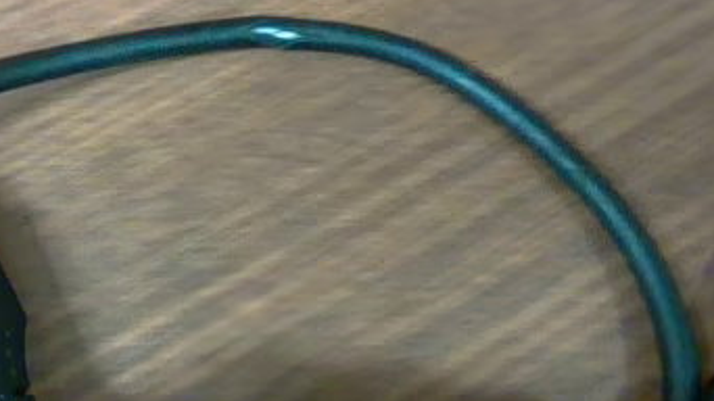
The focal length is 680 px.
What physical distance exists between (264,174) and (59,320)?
0.141 feet

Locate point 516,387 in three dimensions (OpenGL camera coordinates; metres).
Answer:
(0.026, -0.031, -0.111)

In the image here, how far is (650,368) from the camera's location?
0.115 meters

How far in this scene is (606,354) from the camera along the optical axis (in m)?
0.115

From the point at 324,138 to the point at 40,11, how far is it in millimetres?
62

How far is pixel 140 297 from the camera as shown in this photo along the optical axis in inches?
4.38

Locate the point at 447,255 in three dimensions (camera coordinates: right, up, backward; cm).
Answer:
(1.6, -1.0, -11.9)

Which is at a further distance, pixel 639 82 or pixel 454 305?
pixel 639 82

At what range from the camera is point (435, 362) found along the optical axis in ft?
0.367

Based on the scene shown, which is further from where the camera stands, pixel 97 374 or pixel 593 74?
pixel 593 74

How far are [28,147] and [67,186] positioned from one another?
1.1cm

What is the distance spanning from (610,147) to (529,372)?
4.6 cm

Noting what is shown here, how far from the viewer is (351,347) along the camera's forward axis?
0.111 metres

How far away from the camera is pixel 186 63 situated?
12.9 cm

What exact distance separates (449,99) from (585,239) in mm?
36

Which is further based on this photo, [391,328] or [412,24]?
[412,24]

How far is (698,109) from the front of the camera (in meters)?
0.134

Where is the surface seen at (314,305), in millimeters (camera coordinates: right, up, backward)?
(-7, -18, -114)

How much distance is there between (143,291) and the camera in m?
0.112

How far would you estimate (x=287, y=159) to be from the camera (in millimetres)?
123
